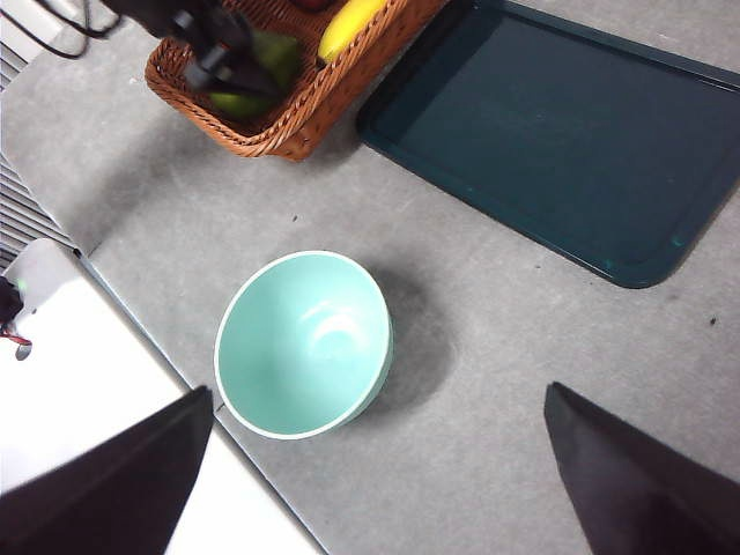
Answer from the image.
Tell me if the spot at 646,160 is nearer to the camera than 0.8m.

yep

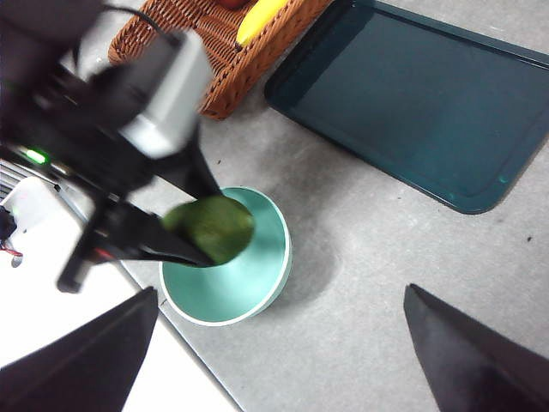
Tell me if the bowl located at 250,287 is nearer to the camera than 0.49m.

yep

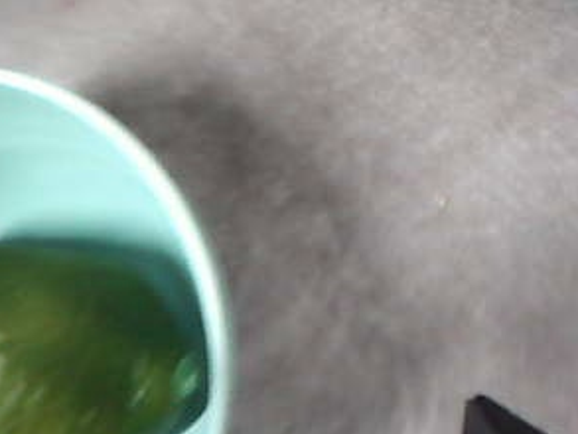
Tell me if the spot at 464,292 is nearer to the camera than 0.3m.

yep

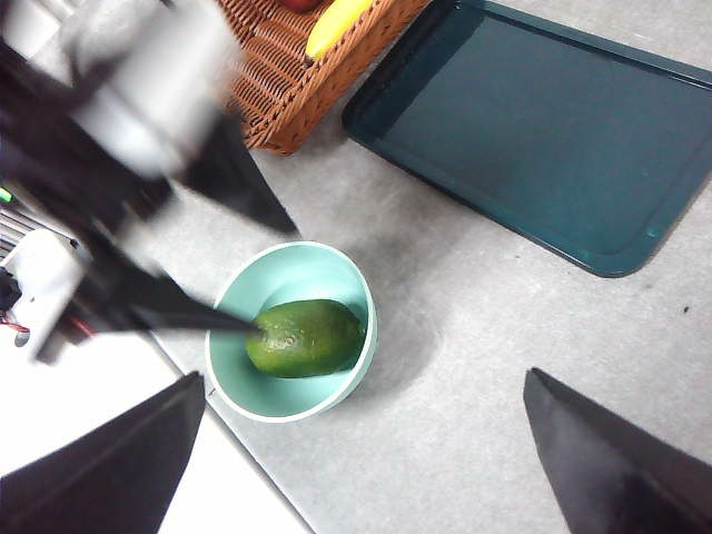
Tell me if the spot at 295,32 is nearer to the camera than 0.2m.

nope

